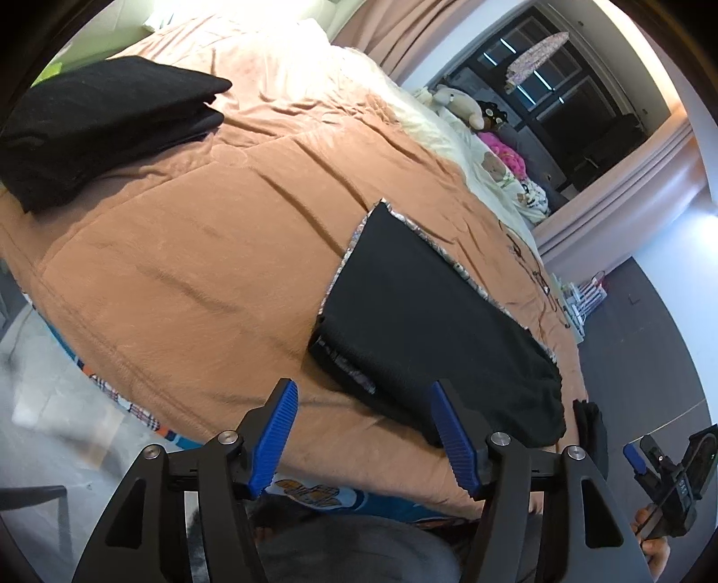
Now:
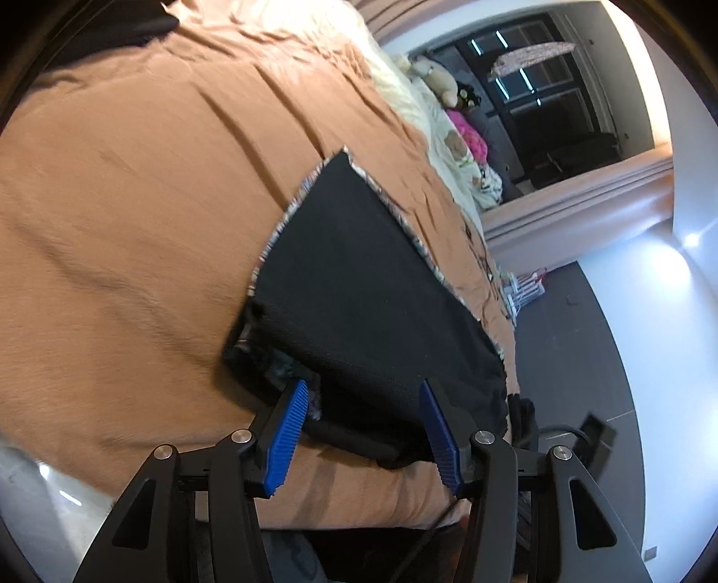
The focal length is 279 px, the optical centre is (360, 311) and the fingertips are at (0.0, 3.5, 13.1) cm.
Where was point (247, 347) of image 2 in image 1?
[323, 343]
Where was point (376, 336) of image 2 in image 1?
[422, 343]
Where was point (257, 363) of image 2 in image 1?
[330, 354]
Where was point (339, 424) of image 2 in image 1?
[389, 400]
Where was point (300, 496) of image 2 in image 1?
[359, 453]
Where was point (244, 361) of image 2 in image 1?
[322, 351]
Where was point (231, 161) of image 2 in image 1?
[295, 226]
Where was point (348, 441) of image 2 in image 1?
[397, 416]
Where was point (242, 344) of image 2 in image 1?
[320, 341]
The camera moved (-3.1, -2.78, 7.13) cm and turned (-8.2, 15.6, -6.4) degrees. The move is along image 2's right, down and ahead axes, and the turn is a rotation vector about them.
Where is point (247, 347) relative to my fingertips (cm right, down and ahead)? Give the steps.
In image 1: (323, 343)
Lens distortion: small
Corrected for the turn = (323, 343) rotated by (8.2, -15.6, 6.4) degrees = (240, 295)
Disparity in y = 295 − 347 = -52 px
Pixels from centre = 295 − 311 = -16 px
Depth = (focal length × move down − pixels from centre × move ahead) ÷ disparity = (279 × (-2.78) − (-16) × 7.13) ÷ (-52) = (-775.62 − (-114.08)) ÷ (-52) = -661.54 ÷ (-52) = 12.7 cm
Right of the camera ≈ -5.5 cm
Down from the camera ≈ 1.8 cm
From the fingertips = (right, down, depth) − fingertips = (-5.5, 1.8, 12.7) − (0.0, 3.5, 13.1) = (-5.5, -1.7, -0.4) cm
Between the fingers? no
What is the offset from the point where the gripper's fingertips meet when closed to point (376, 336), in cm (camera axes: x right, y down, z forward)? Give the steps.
In image 1: (422, 343)
Lens distortion: small
Corrected for the turn = (422, 343) rotated by (8.2, -15.6, 6.4) degrees = (343, 305)
Disparity in x = 343 − 376 = -33 px
Pixels from centre = 343 − 360 = -17 px
Depth = (focal length × move right − pixels from centre × move ahead) ÷ disparity = (279 × (-3.1) − (-17) × 7.13) ÷ (-33) = (-864.9 − (-121.21)) ÷ (-33) = -743.69 ÷ (-33) = 22.5 cm
Right of the camera = (x − centre x) × depth ÷ focal length = (376 − 360) × 22.5 ÷ 279 = 1.3 cm
Down from the camera = (y − centre y) × depth ÷ focal length = (336 − 311) × 22.5 ÷ 279 = 2.0 cm
From the fingertips = (right, down, depth) − fingertips = (1.3, 2.0, 22.5) − (0.0, 3.5, 13.1) = (1.3, -1.5, 9.4) cm
Between the fingers? no
